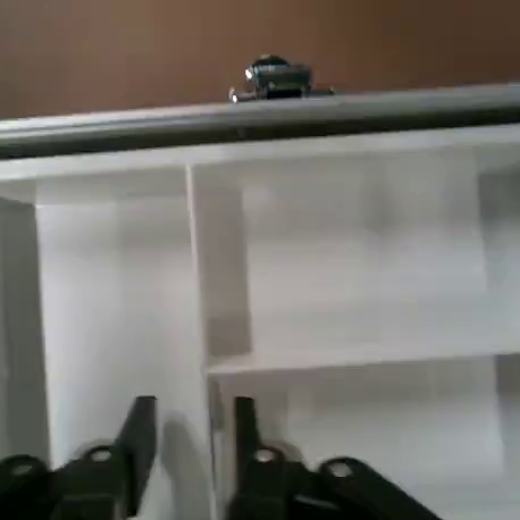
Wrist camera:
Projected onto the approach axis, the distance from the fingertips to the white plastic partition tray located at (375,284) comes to 1.4 cm.
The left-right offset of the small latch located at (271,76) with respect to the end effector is 2.5 cm right.
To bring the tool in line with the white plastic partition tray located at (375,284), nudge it right.
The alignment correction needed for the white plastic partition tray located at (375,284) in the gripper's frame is 6.5 cm right and 4.7 cm up.
